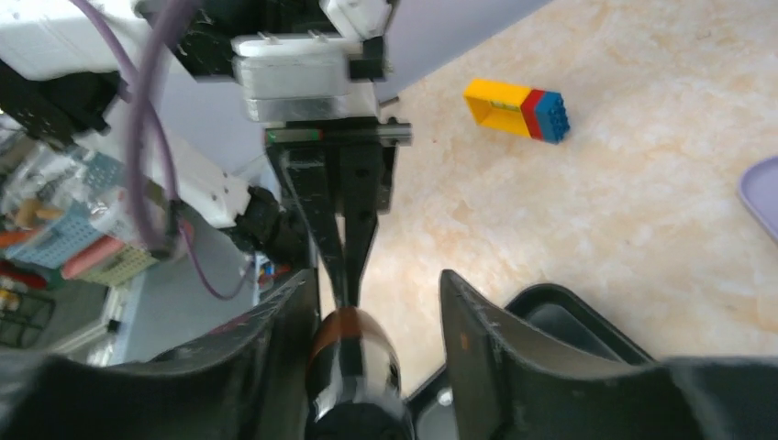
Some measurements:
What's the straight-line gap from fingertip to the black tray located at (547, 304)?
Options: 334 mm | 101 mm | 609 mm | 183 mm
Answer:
334 mm
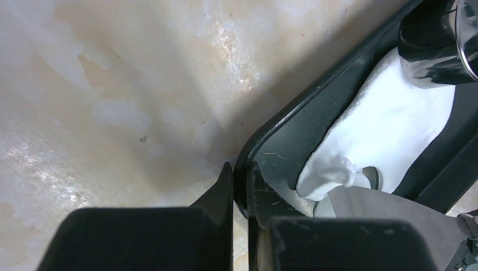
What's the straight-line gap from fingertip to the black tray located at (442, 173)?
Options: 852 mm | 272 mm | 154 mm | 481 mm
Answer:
272 mm
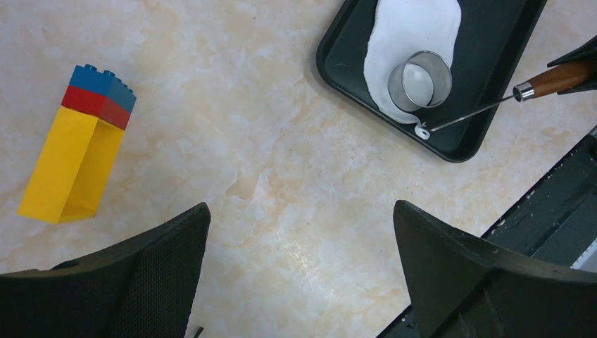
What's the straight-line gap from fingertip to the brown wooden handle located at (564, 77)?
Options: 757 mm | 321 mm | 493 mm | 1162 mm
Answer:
321 mm
